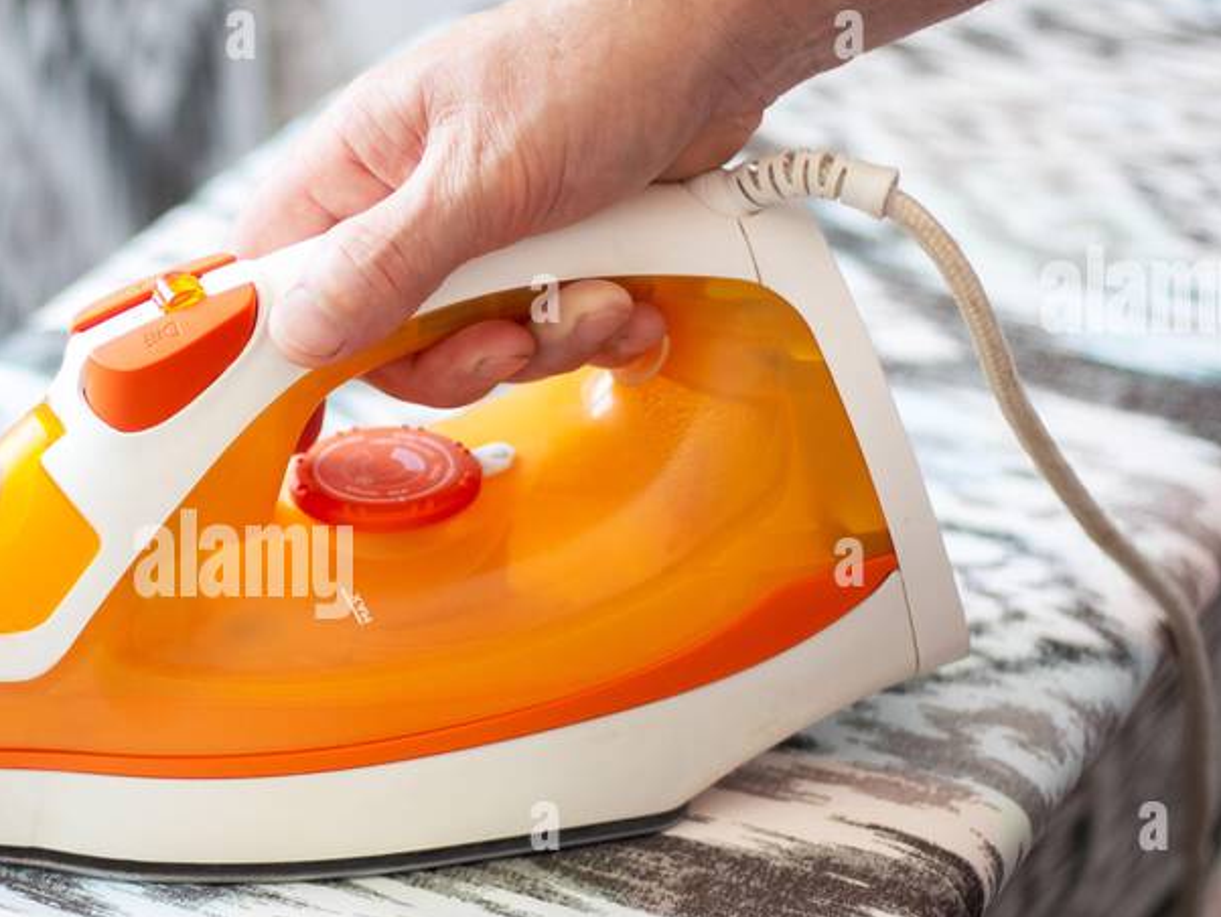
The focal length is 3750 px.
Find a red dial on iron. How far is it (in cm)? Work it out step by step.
Pixel: (384, 479)
Edge pixels: (289, 481), (479, 473)
Size in pixels = √((479 − 289)² + (481 − 473)²) = 190 px
Real size ≈ 4.4 cm
Depth = focal length × real size / size in pixels = 3750 × 4.4 / 190 = 86.8 cm
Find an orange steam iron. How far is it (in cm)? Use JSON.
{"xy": [392, 583], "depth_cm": 85.7}
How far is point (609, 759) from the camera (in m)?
0.85
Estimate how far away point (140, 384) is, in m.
0.81
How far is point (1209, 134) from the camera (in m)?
1.12
